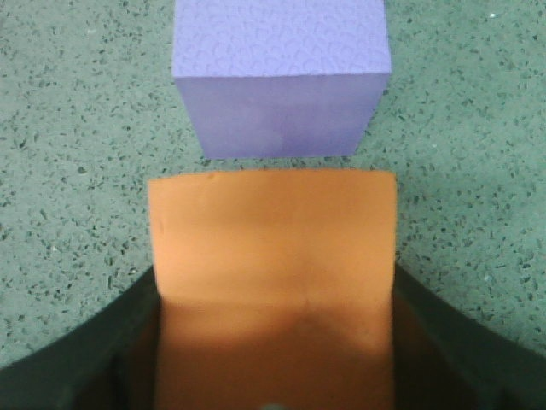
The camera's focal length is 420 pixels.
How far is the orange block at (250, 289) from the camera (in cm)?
9.2
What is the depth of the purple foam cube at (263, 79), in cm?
11.7
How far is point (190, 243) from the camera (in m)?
0.091
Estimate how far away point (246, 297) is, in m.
0.090
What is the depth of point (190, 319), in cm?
9.1
